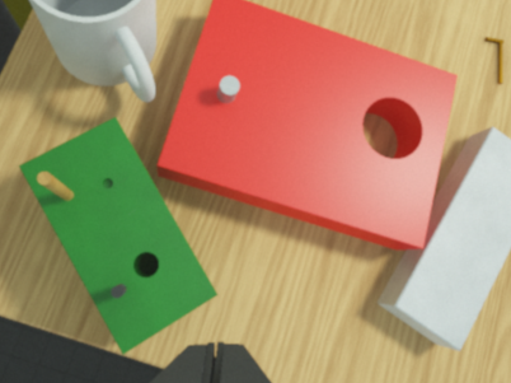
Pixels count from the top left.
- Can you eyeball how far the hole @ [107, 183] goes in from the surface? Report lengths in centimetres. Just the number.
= 0.4
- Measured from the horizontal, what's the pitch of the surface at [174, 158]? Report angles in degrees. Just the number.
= 0
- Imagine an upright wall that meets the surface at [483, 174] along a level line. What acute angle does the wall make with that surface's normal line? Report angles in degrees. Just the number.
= 0
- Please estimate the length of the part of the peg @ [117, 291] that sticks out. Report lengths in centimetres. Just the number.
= 2.5
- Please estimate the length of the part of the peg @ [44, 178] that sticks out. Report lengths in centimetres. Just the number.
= 6.4
